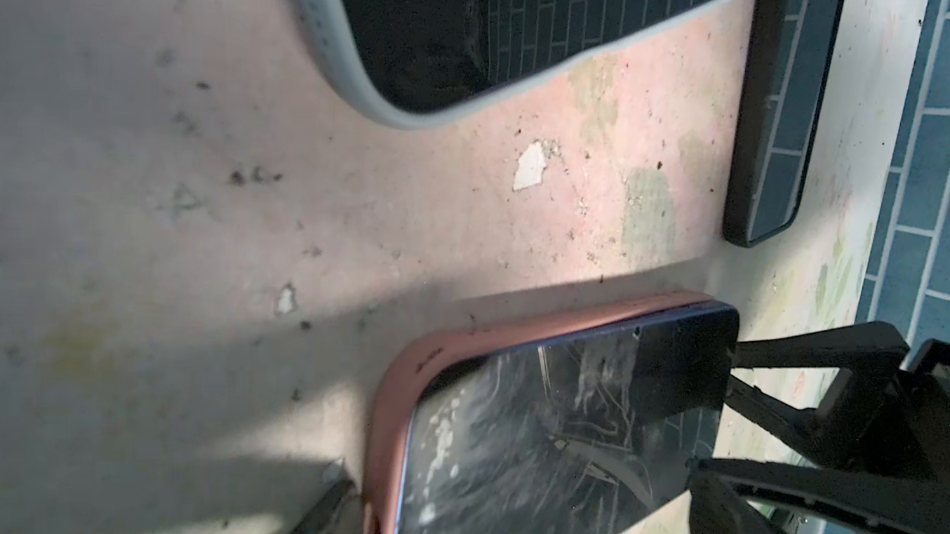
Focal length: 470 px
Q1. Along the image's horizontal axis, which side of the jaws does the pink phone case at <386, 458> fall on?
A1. Left

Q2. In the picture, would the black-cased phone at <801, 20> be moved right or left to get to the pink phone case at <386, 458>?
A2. Left

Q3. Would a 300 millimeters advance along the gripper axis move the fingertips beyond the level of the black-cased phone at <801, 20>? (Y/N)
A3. Y

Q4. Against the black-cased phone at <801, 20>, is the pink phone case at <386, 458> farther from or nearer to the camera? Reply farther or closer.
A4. Closer

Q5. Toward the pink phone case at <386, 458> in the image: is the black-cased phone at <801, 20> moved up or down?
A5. Down

